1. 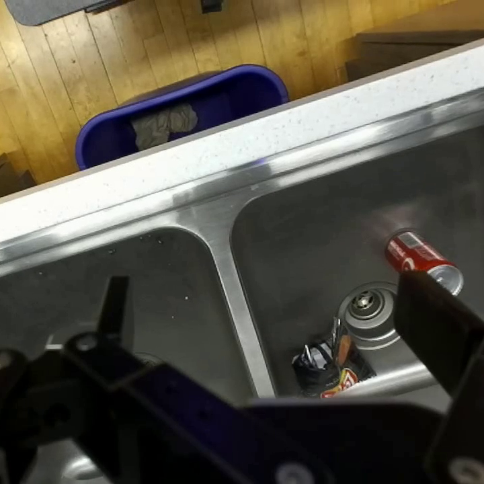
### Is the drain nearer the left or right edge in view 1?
Right

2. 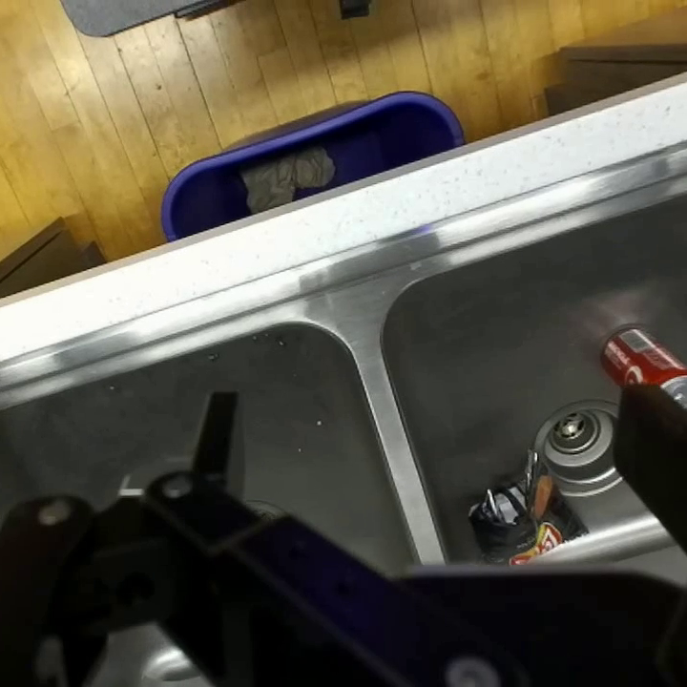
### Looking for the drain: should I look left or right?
Right

